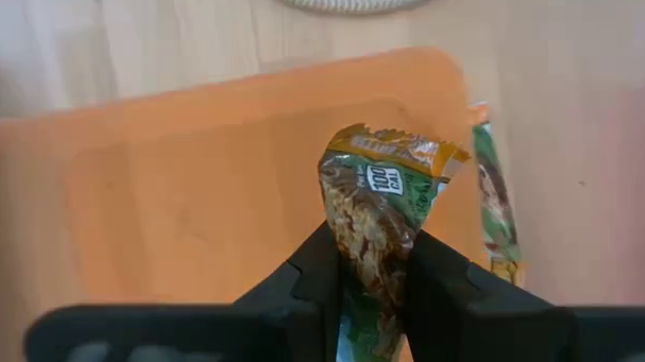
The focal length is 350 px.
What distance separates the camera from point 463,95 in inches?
8.08

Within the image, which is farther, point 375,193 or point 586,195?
point 586,195

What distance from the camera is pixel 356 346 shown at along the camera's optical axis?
0.291 ft

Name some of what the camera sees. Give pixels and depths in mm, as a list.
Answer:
- granola bar (379, 218): 79 mm

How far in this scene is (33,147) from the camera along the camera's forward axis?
22.4 centimetres

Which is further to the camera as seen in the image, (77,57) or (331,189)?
(77,57)

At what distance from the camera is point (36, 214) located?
228 millimetres

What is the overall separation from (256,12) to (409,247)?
185 millimetres

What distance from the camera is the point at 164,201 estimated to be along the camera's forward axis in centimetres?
22.2

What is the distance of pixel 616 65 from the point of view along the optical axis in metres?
0.198

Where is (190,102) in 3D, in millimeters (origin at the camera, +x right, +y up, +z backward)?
(-82, 49, -216)

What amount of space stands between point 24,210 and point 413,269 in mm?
263

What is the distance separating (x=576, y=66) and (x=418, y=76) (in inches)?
3.66

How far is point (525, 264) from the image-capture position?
21.0 cm

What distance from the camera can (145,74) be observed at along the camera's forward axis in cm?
21.7

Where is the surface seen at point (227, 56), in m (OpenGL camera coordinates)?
(-0.058, 0.077, -0.212)

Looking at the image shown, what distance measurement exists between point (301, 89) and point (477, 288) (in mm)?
171
